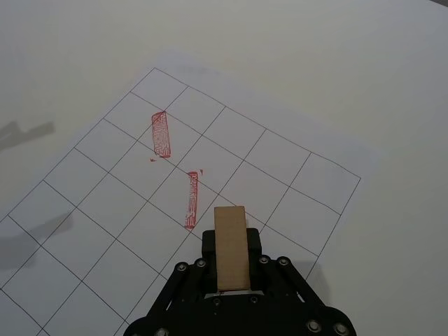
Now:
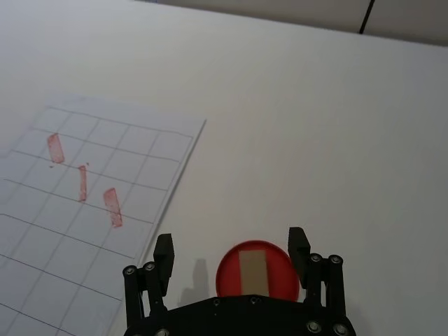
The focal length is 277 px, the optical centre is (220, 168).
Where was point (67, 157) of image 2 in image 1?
[174, 152]
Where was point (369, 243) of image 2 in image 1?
out of view
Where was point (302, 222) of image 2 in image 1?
out of view
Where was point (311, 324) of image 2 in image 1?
on the gripper
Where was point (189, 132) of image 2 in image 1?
[357, 168]
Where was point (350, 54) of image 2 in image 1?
out of view
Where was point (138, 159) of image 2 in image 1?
[276, 189]
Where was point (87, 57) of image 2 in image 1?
[216, 7]
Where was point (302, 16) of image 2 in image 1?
out of view
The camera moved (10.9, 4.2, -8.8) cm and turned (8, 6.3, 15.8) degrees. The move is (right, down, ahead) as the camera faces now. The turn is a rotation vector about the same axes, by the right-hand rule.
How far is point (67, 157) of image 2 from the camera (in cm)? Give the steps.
Match in image 1: (174, 152)
Lens distortion: small
Corrected for the turn = (174, 152) rotated by (-8, -6.3, -15.8) degrees = (145, 208)
Shift in x = 145 − 67 = 78 px
Pixels from centre = 145 − 220 = -75 px
Depth = (focal length × move right − pixels from centre × move ahead) / shift = (277 × 10.9 − (-75) × (-8.8)) / 78 = (3019.3 − 660) / 78 = 2359.3 / 78 = 30.2 cm
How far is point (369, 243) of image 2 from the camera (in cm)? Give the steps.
Match in image 1: out of view, so can't triangulate
Depth by eye ≈ 22.2 cm
